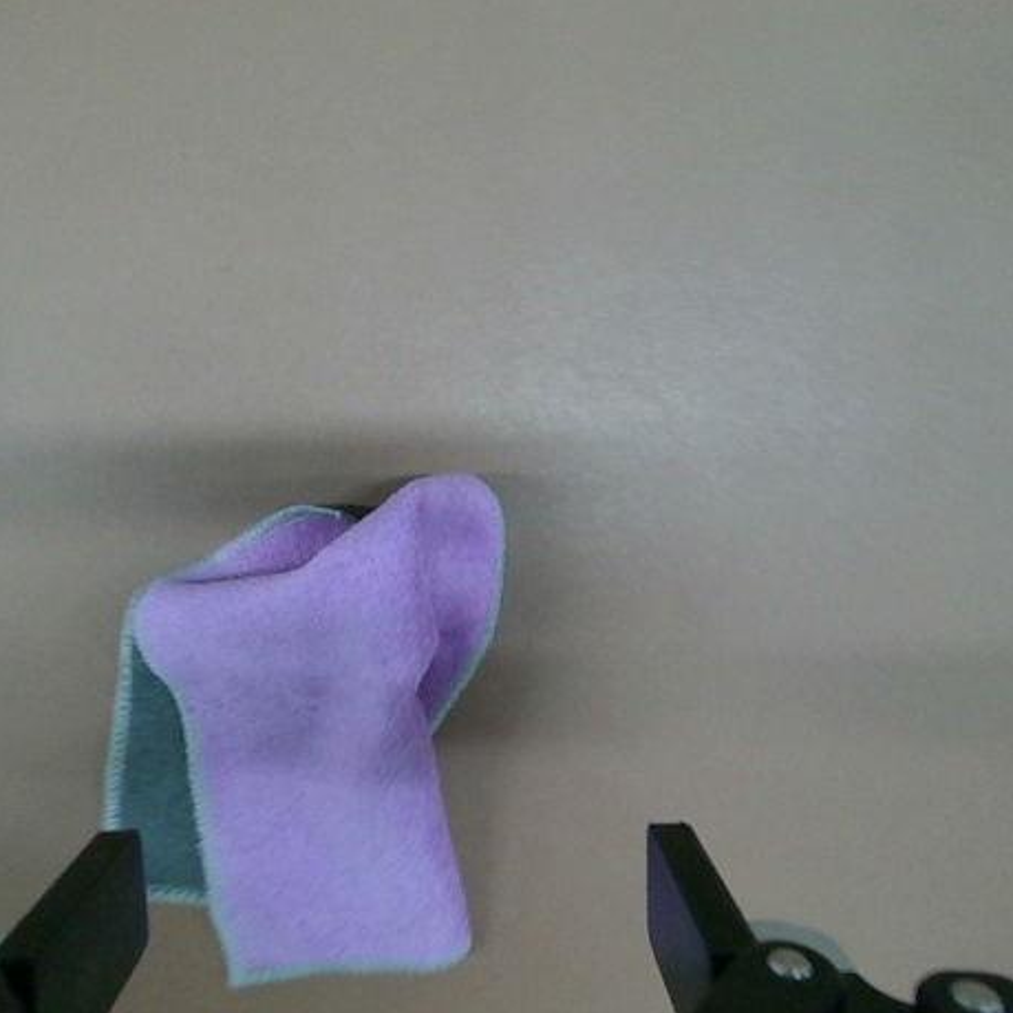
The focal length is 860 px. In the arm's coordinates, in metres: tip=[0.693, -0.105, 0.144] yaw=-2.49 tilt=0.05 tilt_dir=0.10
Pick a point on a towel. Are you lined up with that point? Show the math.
Towel: at (329, 724)
Spot straight below the gripper: (438, 665)
Offset right in the picture ≈ -0.037 m
Offset up in the picture ≈ -0.019 m
Picture right, in the arm's axes = (cos(yaw), sin(yaw)) = (cos(-2.49), sin(-2.49)) = (-0.795, -0.606)
Picture up, in the arm's axes = (-sin(yaw), cos(yaw)) = (0.606, -0.795)
Move = offset right × picture right + offset up × picture up = -0.037 × (-0.795, -0.606) + (-0.019) × (0.606, -0.795) = (0.018, 0.038) m
Goal = tip + move = (0.693, -0.105) + (0.018, 0.038) = (0.711, -0.067) m
Distance to move = √(0.018² + 0.038²) = 0.042 m
Lined up (within 0.02 m)? 0.042 ≥ 0.02, so no
